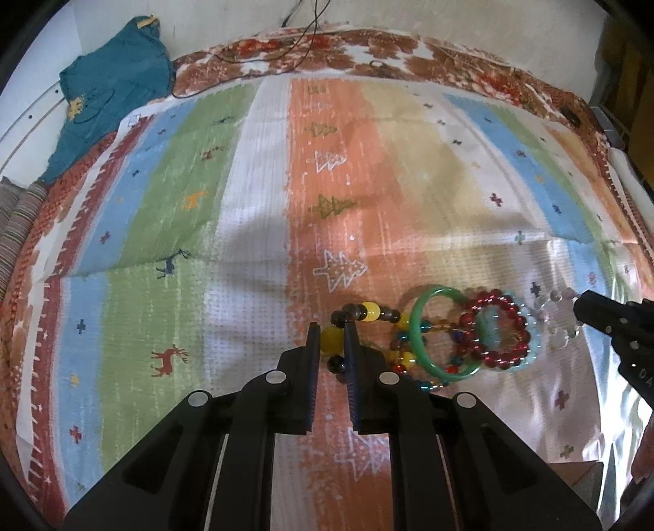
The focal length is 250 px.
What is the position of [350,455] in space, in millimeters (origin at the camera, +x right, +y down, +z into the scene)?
(12, 117, 126)

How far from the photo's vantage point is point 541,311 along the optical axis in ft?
0.574

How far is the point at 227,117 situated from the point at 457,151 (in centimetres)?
33.4

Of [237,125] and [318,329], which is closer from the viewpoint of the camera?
[318,329]

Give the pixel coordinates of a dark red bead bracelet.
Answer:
(493, 331)

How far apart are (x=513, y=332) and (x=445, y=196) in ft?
0.490

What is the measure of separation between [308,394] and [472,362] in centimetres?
14.5

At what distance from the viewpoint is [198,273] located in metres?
0.183

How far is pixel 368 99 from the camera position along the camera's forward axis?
33.9 centimetres

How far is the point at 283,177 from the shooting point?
24.0 cm

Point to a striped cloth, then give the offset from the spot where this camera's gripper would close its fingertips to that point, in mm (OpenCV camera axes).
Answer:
(262, 229), offset (-59, -69, 78)

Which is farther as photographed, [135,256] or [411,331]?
[135,256]

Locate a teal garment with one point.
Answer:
[110, 90]

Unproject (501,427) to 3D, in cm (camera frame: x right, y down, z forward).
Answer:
(4.6, 4.3, 4.7)

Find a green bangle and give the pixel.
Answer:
(425, 327)

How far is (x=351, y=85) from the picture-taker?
0.369 m

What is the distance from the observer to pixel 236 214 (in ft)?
0.705

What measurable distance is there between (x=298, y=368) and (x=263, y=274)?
11.7 cm

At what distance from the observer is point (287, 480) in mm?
114

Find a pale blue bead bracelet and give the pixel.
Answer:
[531,343]

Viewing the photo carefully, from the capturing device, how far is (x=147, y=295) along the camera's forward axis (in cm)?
17.2

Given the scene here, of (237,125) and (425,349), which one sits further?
(237,125)

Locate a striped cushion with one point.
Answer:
(16, 229)
